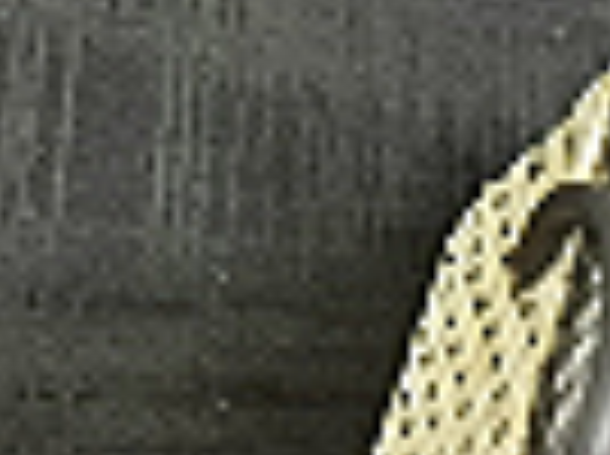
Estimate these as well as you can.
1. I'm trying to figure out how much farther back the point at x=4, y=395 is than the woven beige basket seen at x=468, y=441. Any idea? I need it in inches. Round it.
3
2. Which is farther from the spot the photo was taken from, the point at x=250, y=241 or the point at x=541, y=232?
point at x=250, y=241
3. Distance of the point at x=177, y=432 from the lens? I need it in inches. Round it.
13
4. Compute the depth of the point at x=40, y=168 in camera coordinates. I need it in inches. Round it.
14
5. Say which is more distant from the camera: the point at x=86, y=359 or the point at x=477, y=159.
point at x=477, y=159
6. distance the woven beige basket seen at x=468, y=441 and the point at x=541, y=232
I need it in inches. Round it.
3
